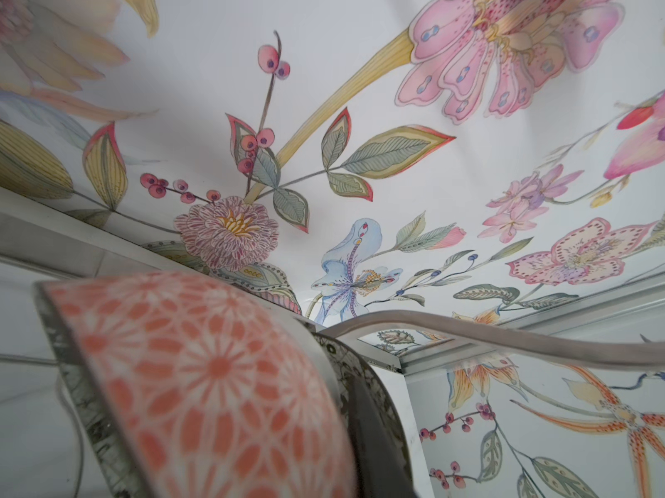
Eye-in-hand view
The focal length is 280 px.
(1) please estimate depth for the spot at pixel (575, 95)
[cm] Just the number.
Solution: 19.8
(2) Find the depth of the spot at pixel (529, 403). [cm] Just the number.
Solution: 47.0
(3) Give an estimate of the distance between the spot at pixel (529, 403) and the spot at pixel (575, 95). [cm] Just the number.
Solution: 45.3
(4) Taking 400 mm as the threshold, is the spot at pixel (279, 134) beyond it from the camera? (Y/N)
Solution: N
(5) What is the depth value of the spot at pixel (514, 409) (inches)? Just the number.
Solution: 18.8
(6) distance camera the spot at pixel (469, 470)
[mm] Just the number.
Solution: 481
